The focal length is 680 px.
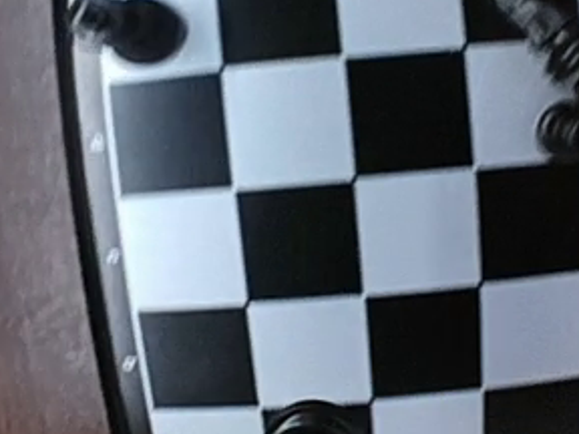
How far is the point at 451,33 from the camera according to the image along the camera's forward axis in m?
0.17

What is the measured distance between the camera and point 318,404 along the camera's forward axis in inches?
4.58

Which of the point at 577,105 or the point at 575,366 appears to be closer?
the point at 577,105

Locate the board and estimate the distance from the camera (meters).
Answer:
(292, 115), 0.174 meters

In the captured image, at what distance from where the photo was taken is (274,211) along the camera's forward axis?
17.9 cm

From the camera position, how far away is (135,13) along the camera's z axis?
15.3 centimetres

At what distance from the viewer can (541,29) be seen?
0.15 m

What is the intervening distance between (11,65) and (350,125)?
106 mm

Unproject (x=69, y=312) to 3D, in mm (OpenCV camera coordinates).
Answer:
(-69, 31, 207)

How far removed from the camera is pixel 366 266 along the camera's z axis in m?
0.18

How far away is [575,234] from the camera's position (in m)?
0.17

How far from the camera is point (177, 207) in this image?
0.593 ft

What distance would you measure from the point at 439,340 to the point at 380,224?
0.121 feet

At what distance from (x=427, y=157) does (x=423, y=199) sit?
0.01m

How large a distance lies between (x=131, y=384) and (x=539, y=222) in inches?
4.84

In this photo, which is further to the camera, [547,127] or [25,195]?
[25,195]

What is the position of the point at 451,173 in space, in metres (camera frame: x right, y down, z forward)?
(0.042, -0.011, 0.174)

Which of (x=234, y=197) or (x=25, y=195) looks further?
(x=25, y=195)
